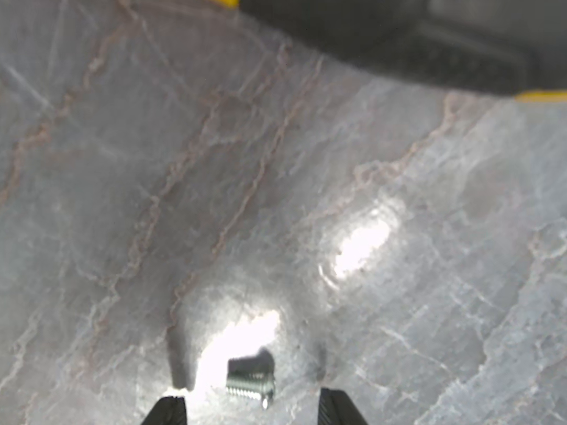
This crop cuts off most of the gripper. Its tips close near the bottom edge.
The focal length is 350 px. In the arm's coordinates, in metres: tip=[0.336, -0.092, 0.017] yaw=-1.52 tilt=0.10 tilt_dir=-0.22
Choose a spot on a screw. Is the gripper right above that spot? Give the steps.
Screw: pixel (244, 384)
Where the gripper would land: (253, 392)
Gap right in the image ≈ -0.003 m
Gap up in the image ≈ 0.002 m
Image right, in the arm's axes = (cos(yaw), sin(yaw)) = (cos(-1.52), sin(-1.52)) = (0.051, -0.999)
Image up, in the arm's axes = (-sin(yaw), cos(yaw)) = (0.999, 0.051)
Move = gap right × image right + gap up × image up = -0.003 × (0.051, -0.999) + 0.002 × (0.999, 0.051) = (0.002, 0.003) m
Target = tip + move = (0.336, -0.092) + (0.002, 0.003) = (0.338, -0.089) m
Distance to move = √(0.002² + 0.003²) = 0.004 m
Lined up (within 0.02 m)? 0.004 < 0.02, so yes
